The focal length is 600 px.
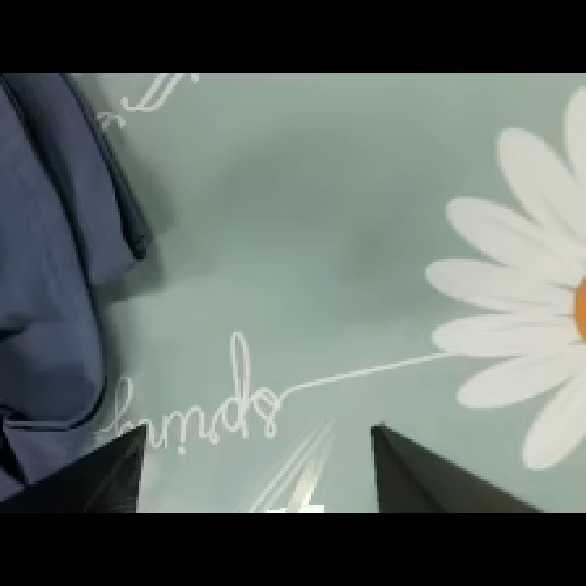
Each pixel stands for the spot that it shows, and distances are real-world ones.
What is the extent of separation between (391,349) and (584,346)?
0.057 metres

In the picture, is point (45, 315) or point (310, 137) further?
point (45, 315)

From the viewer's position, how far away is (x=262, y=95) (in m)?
0.196

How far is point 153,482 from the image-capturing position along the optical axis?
0.280 m

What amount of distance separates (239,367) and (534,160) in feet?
0.411

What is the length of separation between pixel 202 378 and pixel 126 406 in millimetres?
48

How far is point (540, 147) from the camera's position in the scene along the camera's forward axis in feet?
0.540

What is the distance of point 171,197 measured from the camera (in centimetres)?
22.5

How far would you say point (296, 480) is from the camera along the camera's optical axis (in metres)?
0.238

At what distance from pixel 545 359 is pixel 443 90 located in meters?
0.085

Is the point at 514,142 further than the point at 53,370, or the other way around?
the point at 53,370

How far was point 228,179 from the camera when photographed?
212 millimetres

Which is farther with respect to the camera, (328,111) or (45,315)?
(45,315)

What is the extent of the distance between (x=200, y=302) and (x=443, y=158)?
105mm

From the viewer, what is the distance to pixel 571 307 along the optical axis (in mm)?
173

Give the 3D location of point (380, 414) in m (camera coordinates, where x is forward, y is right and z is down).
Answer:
(0.213, 0.045, 0.032)

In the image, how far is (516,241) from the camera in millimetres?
175

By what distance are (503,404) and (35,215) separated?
0.203 metres

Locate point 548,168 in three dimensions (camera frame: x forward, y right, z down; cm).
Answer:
(16.6, 8.1, -4.3)

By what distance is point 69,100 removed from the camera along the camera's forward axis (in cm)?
22.9

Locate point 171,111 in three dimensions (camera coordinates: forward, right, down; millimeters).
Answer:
(213, -30, -76)
